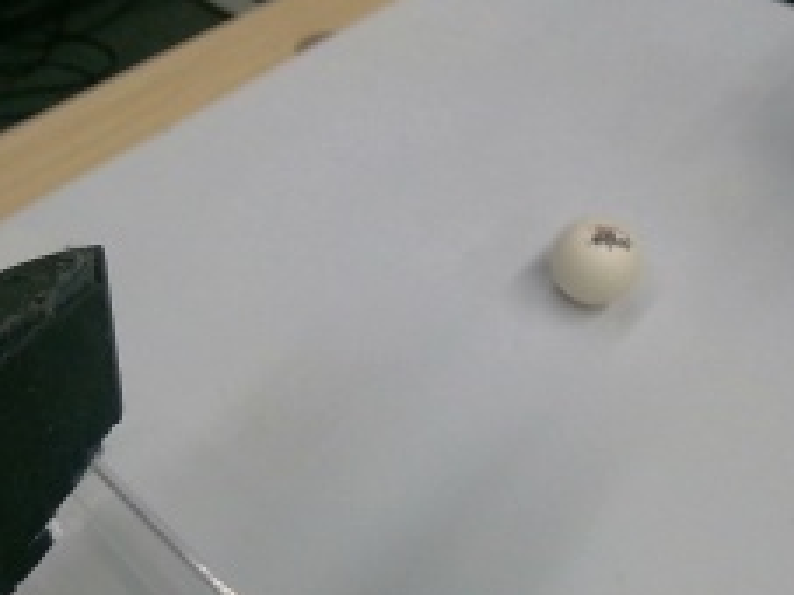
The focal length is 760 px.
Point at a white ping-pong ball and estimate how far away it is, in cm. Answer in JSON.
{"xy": [596, 250], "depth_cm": 33.4}
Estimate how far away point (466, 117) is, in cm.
46.3
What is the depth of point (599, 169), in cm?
43.1
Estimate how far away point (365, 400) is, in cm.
32.2
